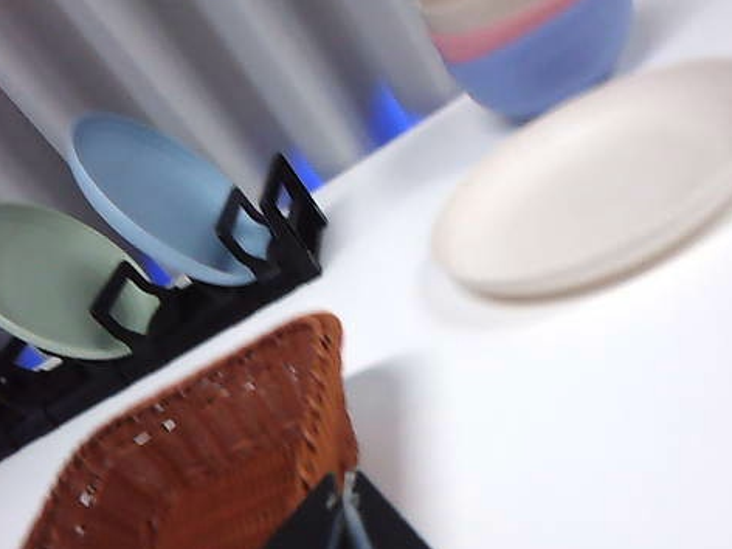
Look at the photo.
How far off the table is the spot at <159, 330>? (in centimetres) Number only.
2.4
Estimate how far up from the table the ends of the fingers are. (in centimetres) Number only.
13.6
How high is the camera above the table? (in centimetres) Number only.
21.7
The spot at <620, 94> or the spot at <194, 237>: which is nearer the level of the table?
spot at <620, 94>
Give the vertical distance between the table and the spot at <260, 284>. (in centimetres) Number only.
2.0
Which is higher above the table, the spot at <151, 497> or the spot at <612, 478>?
spot at <151, 497>
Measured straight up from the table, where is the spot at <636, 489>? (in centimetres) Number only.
0.0
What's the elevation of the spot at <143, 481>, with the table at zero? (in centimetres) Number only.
3.8
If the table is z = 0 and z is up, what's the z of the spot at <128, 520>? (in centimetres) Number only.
3.5
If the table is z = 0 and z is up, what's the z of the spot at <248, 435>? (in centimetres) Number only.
2.8
